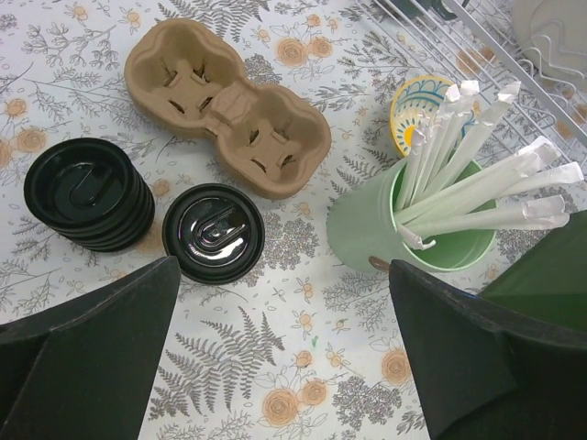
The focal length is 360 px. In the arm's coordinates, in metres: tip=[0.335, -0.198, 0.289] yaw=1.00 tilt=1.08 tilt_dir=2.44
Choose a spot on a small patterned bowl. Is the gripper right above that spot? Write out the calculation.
Small patterned bowl: at (418, 98)
Going straight down, the gripper lands at: (238, 280)
Offset right in the image ≈ 0.227 m
Offset up in the image ≈ 0.231 m
Image right, in the arm's axes = (cos(yaw), sin(yaw)) = (cos(1.00), sin(1.00)) = (0.540, 0.841)
Image up, in the arm's axes = (-sin(yaw), cos(yaw)) = (-0.841, 0.540)
Move = offset right × image right + offset up × image up = 0.227 × (0.540, 0.841) + 0.231 × (-0.841, 0.540) = (-0.072, 0.316) m
Goal = tip + move = (0.335, -0.198) + (-0.072, 0.316) = (0.263, 0.118) m
Distance to move = √((-0.072)² + 0.316²) = 0.324 m
Lined up (within 0.02 m)? 0.324 ≥ 0.02, so no
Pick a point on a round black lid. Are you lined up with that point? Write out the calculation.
Round black lid: at (80, 181)
Going straight down, the gripper lands at: (238, 280)
Offset right in the image ≈ -0.144 m
Offset up in the image ≈ 0.088 m
Image right, in the arm's axes = (cos(yaw), sin(yaw)) = (cos(1.00), sin(1.00)) = (0.540, 0.841)
Image up, in the arm's axes = (-sin(yaw), cos(yaw)) = (-0.841, 0.540)
Move = offset right × image right + offset up × image up = -0.144 × (0.540, 0.841) + 0.088 × (-0.841, 0.540) = (-0.152, -0.074) m
Goal = tip + move = (0.335, -0.198) + (-0.152, -0.074) = (0.183, -0.272) m
Distance to move = √((-0.152)² + (-0.074)²) = 0.169 m
Lined up (within 0.02 m)? 0.169 ≥ 0.02, so no
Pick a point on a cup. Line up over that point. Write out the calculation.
Cup: at (365, 240)
Going straight down, the gripper lands at: (238, 280)
Offset right in the image ≈ 0.118 m
Offset up in the image ≈ 0.038 m
Image right, in the arm's axes = (cos(yaw), sin(yaw)) = (cos(1.00), sin(1.00)) = (0.540, 0.841)
Image up, in the arm's axes = (-sin(yaw), cos(yaw)) = (-0.841, 0.540)
Move = offset right × image right + offset up × image up = 0.118 × (0.540, 0.841) + 0.038 × (-0.841, 0.540) = (0.032, 0.120) m
Goal = tip + move = (0.335, -0.198) + (0.032, 0.120) = (0.367, -0.078) m
Distance to move = √(0.032² + 0.120²) = 0.124 m
Lined up already (within 0.02 m)? 0.124 ≥ 0.02, so no
